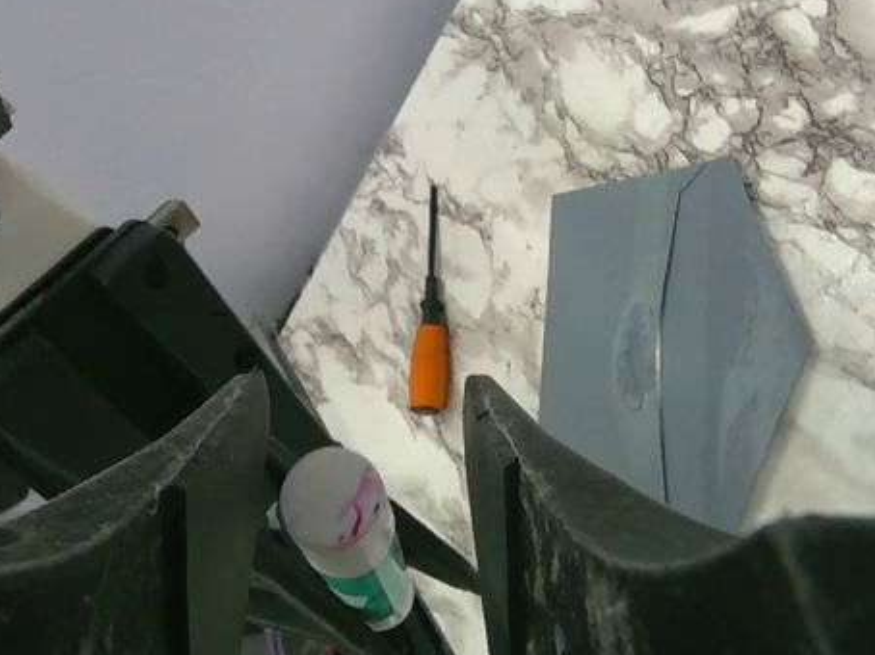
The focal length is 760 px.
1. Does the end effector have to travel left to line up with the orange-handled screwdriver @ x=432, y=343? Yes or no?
No
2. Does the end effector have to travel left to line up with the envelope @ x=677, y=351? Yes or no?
No
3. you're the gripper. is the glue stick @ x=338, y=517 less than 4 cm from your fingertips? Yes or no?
Yes
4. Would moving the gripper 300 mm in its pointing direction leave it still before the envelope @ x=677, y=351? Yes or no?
No
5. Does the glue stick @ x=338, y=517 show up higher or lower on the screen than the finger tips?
Lower
